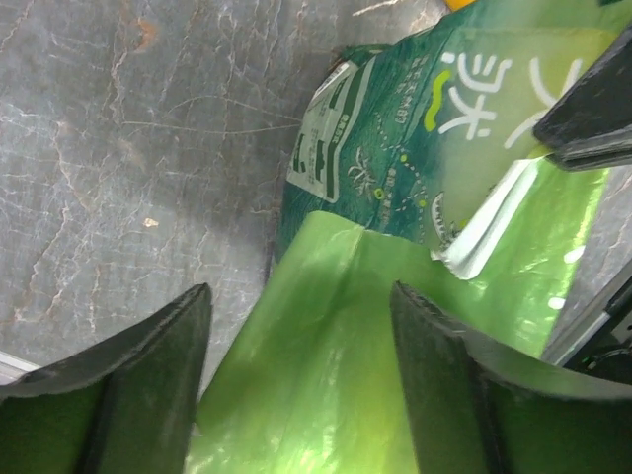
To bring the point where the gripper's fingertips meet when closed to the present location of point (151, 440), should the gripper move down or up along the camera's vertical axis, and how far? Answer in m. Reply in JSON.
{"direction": "down", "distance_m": 0.026}

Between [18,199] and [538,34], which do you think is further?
[18,199]

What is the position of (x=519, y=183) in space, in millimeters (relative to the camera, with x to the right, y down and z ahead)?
(61, -16, 129)

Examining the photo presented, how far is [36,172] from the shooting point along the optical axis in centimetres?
28.3

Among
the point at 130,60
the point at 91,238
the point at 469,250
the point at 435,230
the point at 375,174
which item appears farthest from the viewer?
the point at 91,238

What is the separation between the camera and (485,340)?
9.5cm

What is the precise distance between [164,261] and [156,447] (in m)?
0.242

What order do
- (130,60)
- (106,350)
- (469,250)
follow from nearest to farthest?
1. (106,350)
2. (469,250)
3. (130,60)

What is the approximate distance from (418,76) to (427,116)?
19 millimetres

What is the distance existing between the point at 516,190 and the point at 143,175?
248 millimetres

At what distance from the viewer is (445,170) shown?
6.47 inches

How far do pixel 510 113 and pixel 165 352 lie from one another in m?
0.133

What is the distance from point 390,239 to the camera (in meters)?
0.146

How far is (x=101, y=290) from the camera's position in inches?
12.68

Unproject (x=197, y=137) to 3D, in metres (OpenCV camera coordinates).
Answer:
(-0.082, -0.069, 0.293)

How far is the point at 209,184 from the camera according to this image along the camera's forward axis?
1.004 ft

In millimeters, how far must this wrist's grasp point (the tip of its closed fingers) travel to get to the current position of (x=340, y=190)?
77

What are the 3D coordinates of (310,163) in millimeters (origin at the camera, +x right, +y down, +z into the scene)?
(-3, -41, 236)

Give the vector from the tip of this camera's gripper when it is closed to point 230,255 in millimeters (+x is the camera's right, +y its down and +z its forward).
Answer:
(-61, -5, 180)

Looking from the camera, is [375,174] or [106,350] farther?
[375,174]

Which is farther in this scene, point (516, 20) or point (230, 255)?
point (230, 255)

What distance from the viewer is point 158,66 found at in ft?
0.895

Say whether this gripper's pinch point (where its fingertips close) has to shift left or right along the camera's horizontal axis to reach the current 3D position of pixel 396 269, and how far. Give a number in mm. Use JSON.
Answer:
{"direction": "right", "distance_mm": 32}

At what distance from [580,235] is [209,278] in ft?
0.855

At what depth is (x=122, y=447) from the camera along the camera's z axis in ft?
0.255

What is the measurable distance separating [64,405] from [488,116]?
0.498ft

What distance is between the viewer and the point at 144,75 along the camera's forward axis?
27.3cm
